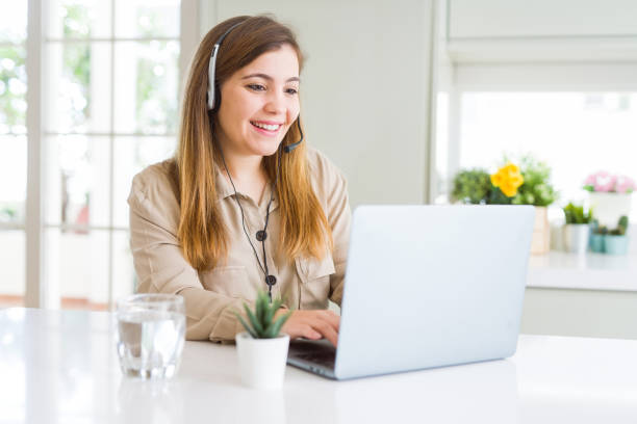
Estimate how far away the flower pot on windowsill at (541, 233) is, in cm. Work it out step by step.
Edges: (542, 206), (540, 254)
Actual size ≈ 17.9 cm
Apparent size = √((542 − 540)² + (254 − 206)²) = 48 px
Focal length ≈ 710 px
Distance from the camera = focal length × actual size / apparent size = 710 × 17.9 / 48 = 264.8 cm
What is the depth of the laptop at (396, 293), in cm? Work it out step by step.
Edges: (290, 344), (517, 344)
Actual size ≈ 32.3 cm
Apparent size = 517 − 290 = 227 px
Distance from the camera = focal length × actual size / apparent size = 710 × 32.3 / 227 = 101.0 cm
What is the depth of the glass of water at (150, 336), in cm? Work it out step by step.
Edges: (150, 293), (150, 379)
Actual size ≈ 11.4 cm
Apparent size = 379 − 293 = 86 px
Distance from the camera = focal length × actual size / apparent size = 710 × 11.4 / 86 = 94.1 cm
